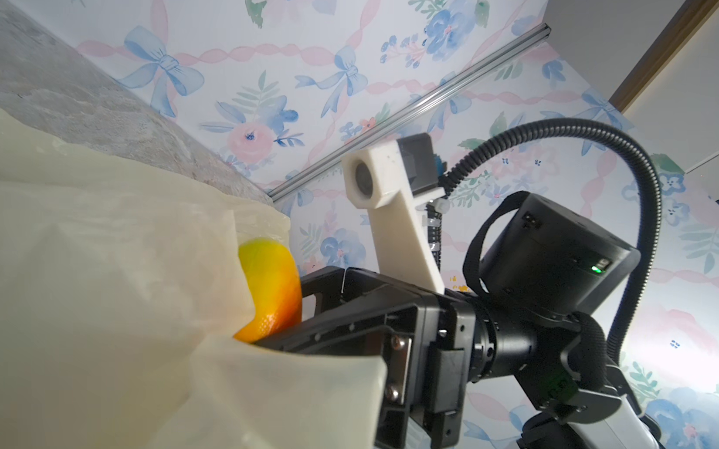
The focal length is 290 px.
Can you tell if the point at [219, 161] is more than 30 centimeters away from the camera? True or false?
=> True
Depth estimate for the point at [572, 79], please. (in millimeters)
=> Estimated at 867 millimeters.
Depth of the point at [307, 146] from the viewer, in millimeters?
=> It's roughly 887 millimeters from the lens.
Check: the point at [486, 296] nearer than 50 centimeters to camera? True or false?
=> True
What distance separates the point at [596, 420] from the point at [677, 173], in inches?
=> roughly 31.8 inches
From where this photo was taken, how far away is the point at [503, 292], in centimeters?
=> Roughly 19.9 centimeters from the viewpoint.
